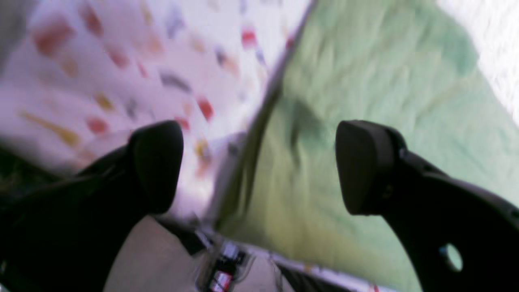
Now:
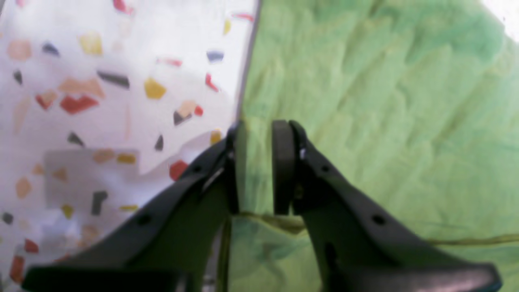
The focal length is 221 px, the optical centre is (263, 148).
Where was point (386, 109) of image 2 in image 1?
[394, 73]
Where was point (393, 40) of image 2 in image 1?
[410, 28]
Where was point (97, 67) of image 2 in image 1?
out of view
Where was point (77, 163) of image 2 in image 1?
out of view
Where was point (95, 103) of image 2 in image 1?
out of view
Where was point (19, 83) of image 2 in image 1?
out of view
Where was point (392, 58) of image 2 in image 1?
[406, 40]
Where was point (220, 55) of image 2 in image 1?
out of view
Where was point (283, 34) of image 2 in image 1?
out of view
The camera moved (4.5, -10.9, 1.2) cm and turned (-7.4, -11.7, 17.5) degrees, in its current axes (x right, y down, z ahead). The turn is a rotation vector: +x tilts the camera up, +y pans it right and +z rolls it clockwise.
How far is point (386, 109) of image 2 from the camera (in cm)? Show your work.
Match in image 1: (394, 73)
Lens distortion: small
Without the rotation = (394, 73) rotated by (7.4, 11.7, -17.5) degrees = (434, -29)
Parallax in y = -29 − 109 = -138 px
Pixels from centre = -29 − 148 = -177 px
Depth = (focal length × move down − pixels from centre × move ahead) / parallax = (221 × (-10.9) − (-177) × 1.2) / (-138) = (-2408.9 − (-212.4)) / (-138) = -2196.5 / (-138) = 15.9 cm
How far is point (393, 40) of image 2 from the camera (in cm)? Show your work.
Match in image 1: (410, 28)
Lens distortion: small
Without the rotation = (410, 28) rotated by (7.4, 11.7, -17.5) degrees = (443, -97)
Parallax in y = -97 − 40 = -137 px
Pixels from centre = -97 − 148 = -245 px
Depth = (focal length × move down − pixels from centre × move ahead) / parallax = (221 × (-10.9) − (-245) × 1.2) / (-137) = (-2408.9 − (-294)) / (-137) = -2114.9 / (-137) = 15.4 cm
